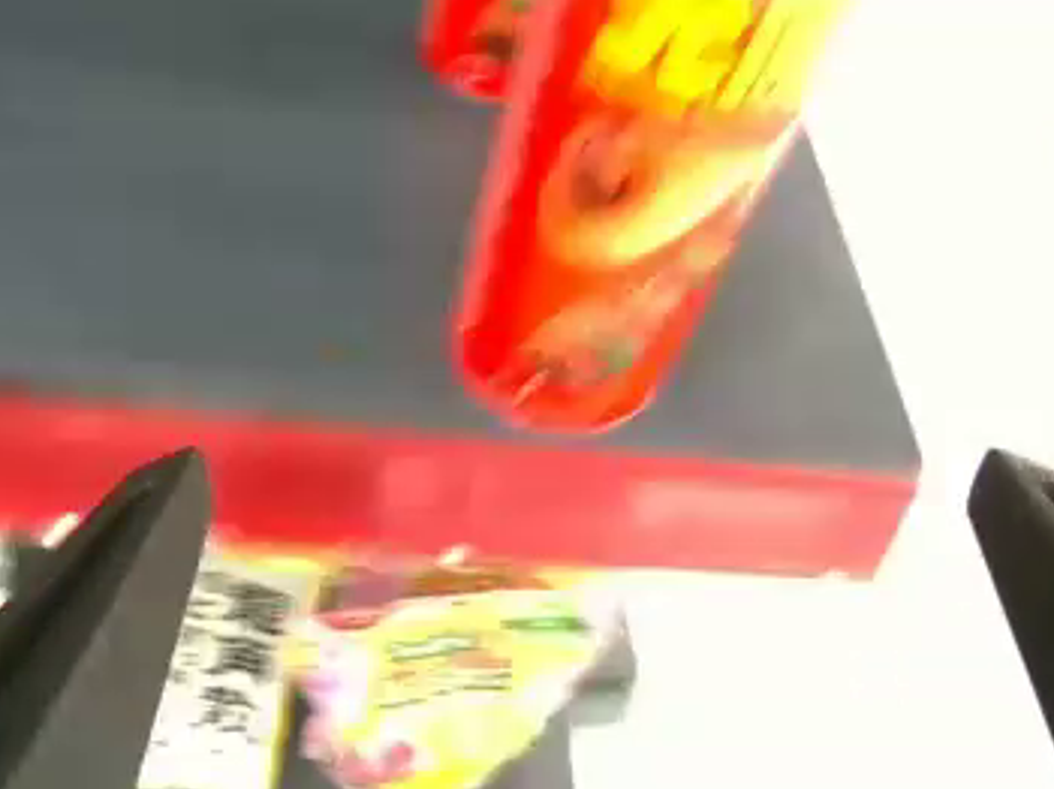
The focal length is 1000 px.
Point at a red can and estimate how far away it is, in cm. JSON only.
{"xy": [648, 127], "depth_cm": 21.0}
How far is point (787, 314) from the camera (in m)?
0.341
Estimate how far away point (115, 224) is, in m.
0.296
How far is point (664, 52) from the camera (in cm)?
19.8
